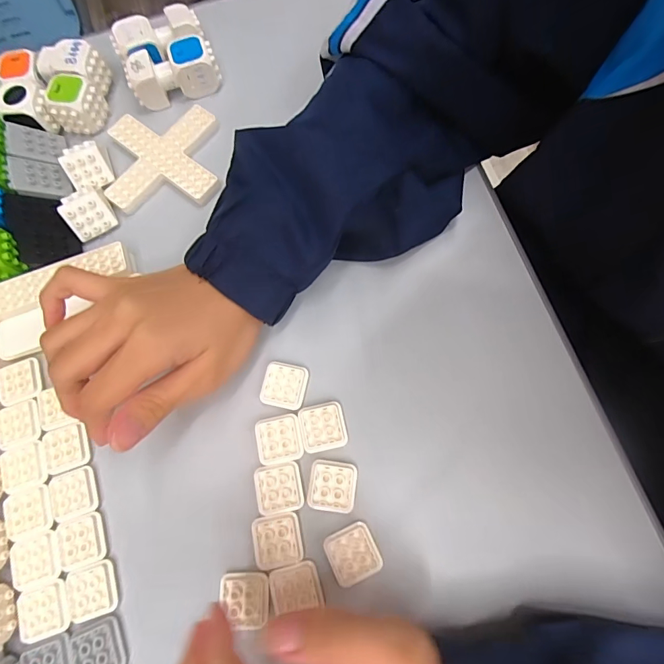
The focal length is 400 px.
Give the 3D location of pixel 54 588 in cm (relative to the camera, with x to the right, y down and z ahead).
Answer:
(-16.2, 14.9, 23.4)

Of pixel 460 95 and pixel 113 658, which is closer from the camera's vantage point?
pixel 113 658

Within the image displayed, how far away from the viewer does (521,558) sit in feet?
0.75

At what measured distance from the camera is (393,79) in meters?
0.25

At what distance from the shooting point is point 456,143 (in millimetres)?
282

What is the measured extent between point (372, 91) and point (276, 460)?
236 mm

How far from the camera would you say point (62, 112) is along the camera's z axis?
307mm

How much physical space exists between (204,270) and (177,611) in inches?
7.79

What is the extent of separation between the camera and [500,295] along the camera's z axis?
0.27m

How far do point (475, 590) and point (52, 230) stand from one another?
0.36 meters

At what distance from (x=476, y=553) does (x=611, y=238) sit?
0.20 metres

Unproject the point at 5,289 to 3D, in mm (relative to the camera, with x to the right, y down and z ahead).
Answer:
(-225, -29, 277)

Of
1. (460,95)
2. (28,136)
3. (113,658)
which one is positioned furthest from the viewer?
(28,136)

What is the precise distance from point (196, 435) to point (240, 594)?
94 mm

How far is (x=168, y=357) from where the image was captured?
0.21m

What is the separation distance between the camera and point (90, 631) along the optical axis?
22.7cm

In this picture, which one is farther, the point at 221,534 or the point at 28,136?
the point at 28,136

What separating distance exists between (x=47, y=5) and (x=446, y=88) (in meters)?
1.38

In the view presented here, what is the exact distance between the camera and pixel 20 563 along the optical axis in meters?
0.24

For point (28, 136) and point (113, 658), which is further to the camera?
point (28, 136)

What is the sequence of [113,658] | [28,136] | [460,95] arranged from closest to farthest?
[113,658] → [460,95] → [28,136]

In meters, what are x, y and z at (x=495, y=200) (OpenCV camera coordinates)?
(0.122, -0.098, 0.299)

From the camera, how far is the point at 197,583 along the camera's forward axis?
0.775 ft
